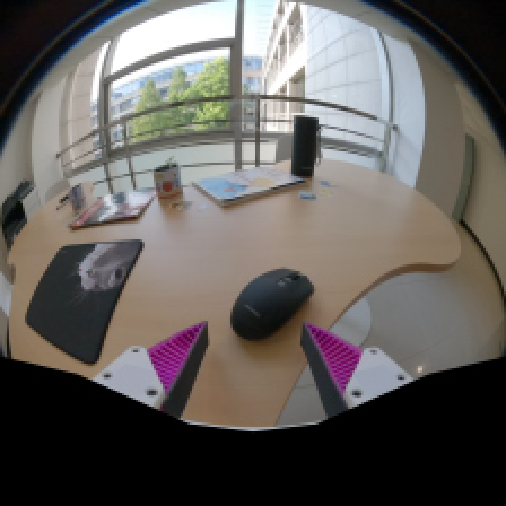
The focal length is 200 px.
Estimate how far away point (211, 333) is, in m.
0.203
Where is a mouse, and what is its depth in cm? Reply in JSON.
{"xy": [272, 297], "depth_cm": 20.2}
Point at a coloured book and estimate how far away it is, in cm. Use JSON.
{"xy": [233, 186], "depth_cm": 49.7}
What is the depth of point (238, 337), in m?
0.200
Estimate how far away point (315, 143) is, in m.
0.542
